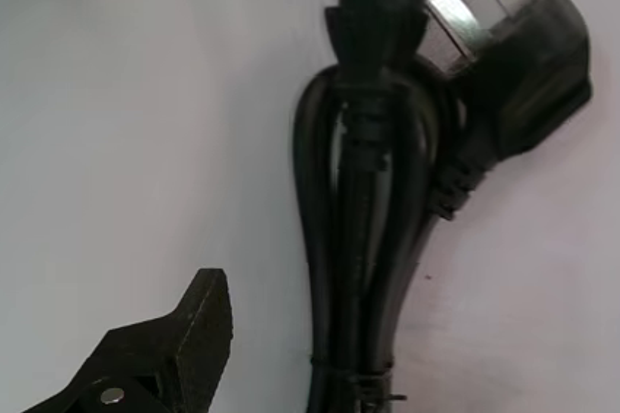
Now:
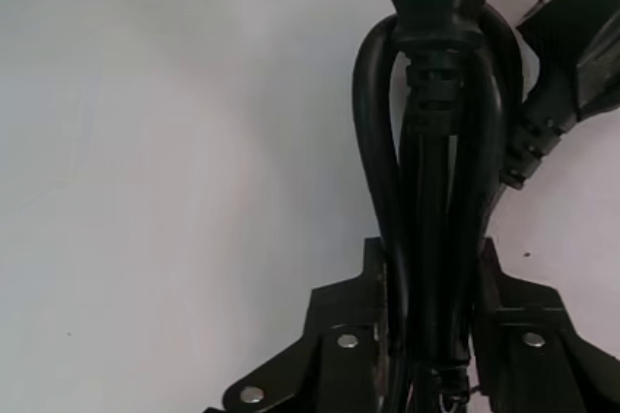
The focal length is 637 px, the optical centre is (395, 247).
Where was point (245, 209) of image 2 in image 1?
[198, 230]
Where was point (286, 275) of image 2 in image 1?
[233, 292]
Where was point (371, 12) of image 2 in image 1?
[316, 59]
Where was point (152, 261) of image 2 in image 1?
[108, 277]
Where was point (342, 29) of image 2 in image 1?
[290, 73]
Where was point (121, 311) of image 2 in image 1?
[77, 324]
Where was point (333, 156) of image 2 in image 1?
[279, 185]
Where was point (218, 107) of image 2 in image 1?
[176, 137]
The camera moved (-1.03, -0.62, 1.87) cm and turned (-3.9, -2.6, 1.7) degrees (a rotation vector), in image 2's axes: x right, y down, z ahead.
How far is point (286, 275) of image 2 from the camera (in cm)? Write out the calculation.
Same point in image 1: (233, 292)
Lens distortion: small
With the camera's turn undone = (233, 292) rotated by (3.9, 2.6, -1.7) degrees = (265, 253)
Disparity in y = 253 − 275 = -22 px
Pixels from centre = 253 − 247 = 6 px
Depth = (focal length × move down − pixels from centre × move ahead) / disparity = (637 × (-0.62) − 6 × 1.87) / (-22) = (-394.94 − 11.22) / (-22) = -406.16 / (-22) = 18.5 cm
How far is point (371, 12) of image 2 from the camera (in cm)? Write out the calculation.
Same point in image 1: (316, 59)
Lens distortion: small
With the camera's turn undone = (316, 59) rotated by (3.9, 2.6, -1.7) degrees = (337, 14)
Disparity in x = 337 − 371 = -34 px
Pixels from centre = 337 − 395 = -58 px
Depth = (focal length × move right − pixels from centre × move ahead) / disparity = (637 × (-1.03) − (-58) × 1.87) / (-34) = (-656.11 − (-108.46)) / (-34) = -547.65 / (-34) = 16.1 cm
